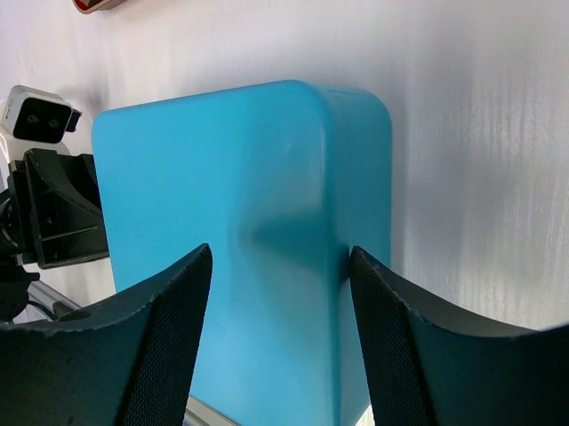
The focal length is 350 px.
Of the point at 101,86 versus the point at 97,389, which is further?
the point at 101,86

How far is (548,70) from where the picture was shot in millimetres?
133

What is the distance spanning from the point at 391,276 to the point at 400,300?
0.020 metres

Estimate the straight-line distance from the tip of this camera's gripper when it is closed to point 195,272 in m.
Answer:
0.040

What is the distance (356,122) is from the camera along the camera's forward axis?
14.4 centimetres

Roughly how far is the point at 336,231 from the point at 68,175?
0.903ft

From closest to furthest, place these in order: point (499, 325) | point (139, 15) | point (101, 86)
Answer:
point (499, 325), point (139, 15), point (101, 86)

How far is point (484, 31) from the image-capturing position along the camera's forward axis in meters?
0.143

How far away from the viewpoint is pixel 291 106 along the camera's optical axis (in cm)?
13.5

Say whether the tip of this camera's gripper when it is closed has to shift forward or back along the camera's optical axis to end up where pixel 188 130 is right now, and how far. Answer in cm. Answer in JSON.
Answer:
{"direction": "forward", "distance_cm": 2.1}

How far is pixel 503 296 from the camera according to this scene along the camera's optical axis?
0.516ft

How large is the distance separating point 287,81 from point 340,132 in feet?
0.099

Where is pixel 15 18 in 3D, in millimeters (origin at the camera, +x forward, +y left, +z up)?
(461, 360, 260)

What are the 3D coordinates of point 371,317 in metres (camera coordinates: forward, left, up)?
(0.112, -0.028, -0.034)

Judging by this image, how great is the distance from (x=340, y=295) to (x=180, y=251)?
9.5 centimetres

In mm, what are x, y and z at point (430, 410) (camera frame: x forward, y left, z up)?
(72, -30, -41)

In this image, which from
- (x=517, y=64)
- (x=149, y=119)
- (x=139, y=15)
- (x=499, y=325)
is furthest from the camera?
(x=139, y=15)

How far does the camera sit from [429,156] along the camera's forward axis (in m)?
0.166

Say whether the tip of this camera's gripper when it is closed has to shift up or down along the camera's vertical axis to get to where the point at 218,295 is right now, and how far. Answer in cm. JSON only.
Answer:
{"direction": "down", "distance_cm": 2.5}

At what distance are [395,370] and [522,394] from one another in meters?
0.045

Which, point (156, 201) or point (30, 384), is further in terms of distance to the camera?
point (156, 201)

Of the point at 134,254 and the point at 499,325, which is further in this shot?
the point at 134,254

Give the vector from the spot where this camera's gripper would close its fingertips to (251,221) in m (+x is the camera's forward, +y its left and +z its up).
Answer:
(0.007, 0.013, 0.014)

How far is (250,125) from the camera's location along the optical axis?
5.80 inches

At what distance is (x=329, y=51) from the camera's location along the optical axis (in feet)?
0.617

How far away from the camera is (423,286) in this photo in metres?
0.180

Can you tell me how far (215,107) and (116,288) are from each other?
6.02 inches
